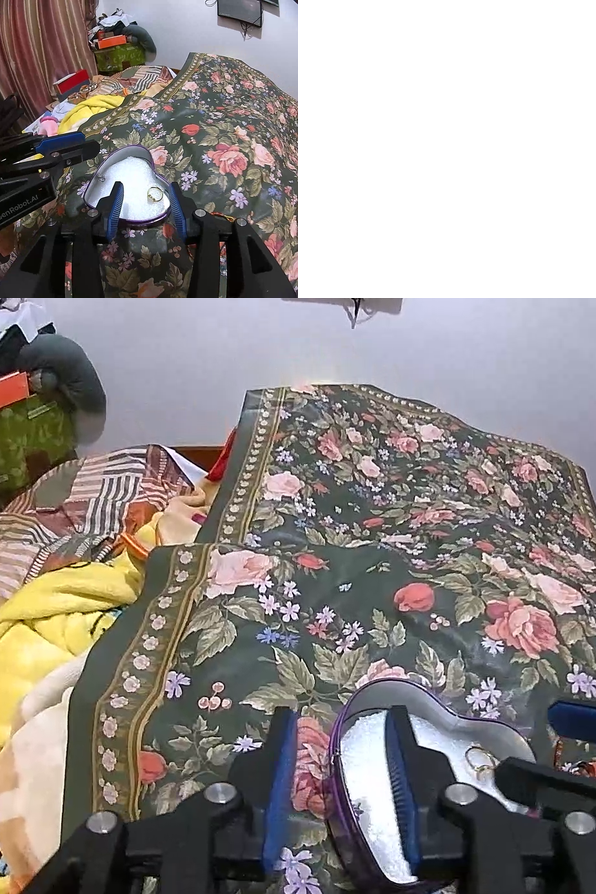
Distance of the yellow blanket at (17, 669) from the lens, in centimetres? Digits only. Answer: 27
Distance of the surface at (116, 497) from the lens, in centimetres? Digits only. Answer: 84
Distance of the surface at (491, 708) from the lens, in centimetres? Digits only. Answer: 21
Distance of the surface at (374, 536) from the lens, in centimetres? Digits only. Answer: 48
